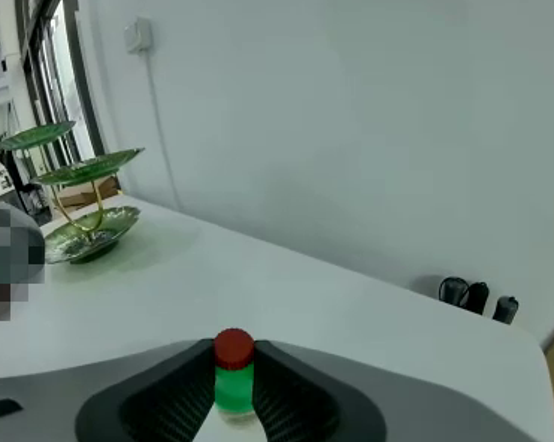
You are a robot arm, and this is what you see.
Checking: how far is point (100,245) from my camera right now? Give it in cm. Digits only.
33.4
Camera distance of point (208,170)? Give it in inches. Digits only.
22.7
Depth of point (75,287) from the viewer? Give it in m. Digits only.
0.279
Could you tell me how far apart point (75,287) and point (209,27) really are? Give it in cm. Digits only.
58.7
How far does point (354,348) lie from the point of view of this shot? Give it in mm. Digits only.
202
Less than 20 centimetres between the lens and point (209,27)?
no
